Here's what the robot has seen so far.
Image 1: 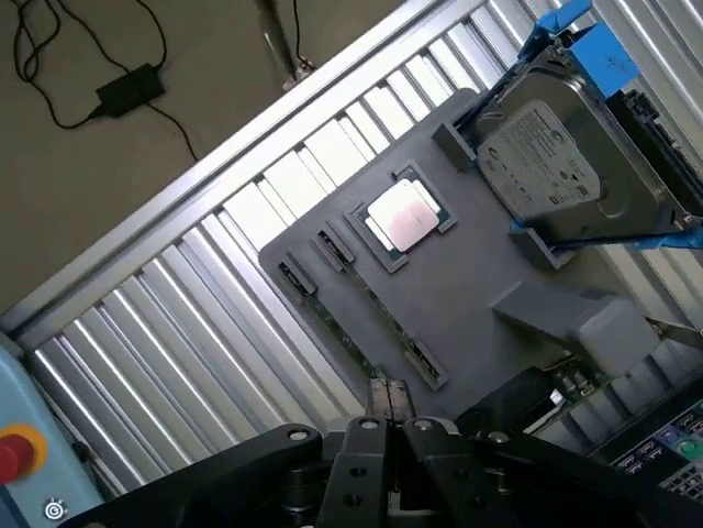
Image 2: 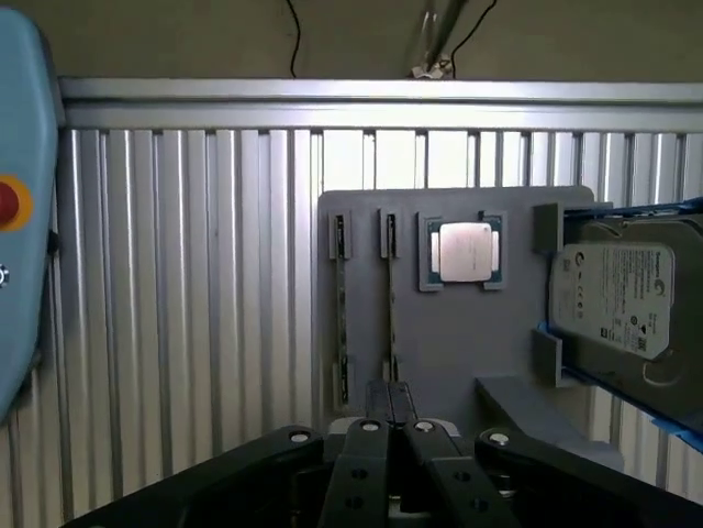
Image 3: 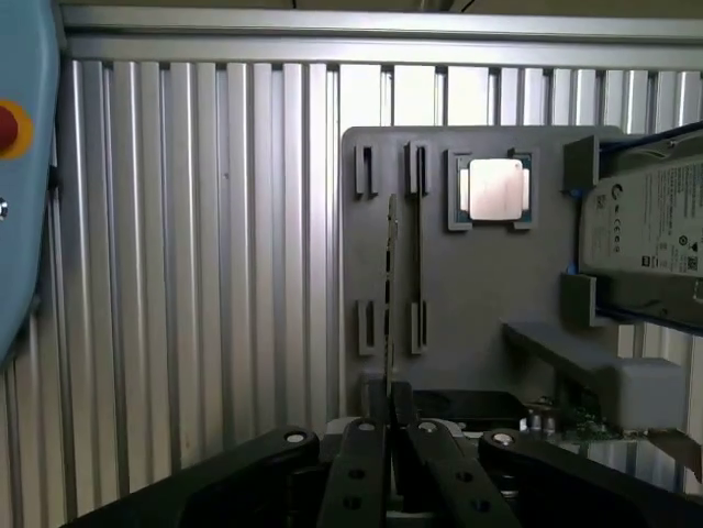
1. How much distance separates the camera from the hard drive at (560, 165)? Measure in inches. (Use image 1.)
8.8
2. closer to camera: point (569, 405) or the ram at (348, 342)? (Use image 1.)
point (569, 405)
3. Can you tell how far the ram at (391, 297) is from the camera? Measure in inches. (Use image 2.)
12.7
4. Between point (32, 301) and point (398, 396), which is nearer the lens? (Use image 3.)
point (398, 396)
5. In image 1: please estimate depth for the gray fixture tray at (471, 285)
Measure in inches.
12.9
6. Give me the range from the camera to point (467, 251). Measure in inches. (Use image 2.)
12.2
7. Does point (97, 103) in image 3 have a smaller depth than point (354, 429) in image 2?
nope
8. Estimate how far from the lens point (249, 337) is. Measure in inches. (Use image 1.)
13.4
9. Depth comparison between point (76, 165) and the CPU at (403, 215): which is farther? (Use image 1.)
point (76, 165)
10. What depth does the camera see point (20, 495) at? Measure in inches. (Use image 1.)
11.6
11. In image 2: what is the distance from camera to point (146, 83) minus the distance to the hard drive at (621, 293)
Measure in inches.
3.2
